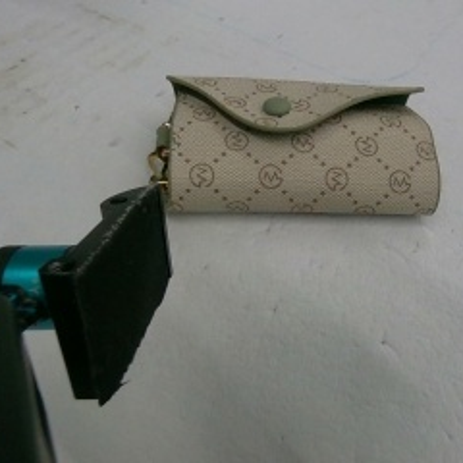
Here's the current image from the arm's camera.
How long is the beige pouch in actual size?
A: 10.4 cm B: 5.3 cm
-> A: 10.4 cm
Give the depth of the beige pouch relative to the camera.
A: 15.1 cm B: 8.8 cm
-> A: 15.1 cm
